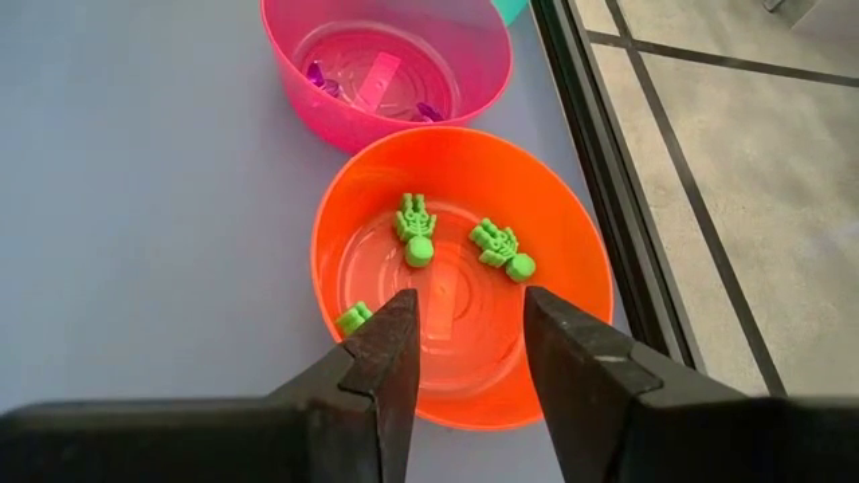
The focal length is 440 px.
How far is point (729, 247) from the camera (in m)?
1.462
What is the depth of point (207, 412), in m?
0.035
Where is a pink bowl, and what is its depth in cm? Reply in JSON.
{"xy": [469, 81], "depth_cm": 24.1}
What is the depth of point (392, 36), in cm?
25.3
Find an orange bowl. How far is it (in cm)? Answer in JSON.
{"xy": [564, 269], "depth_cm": 19.4}
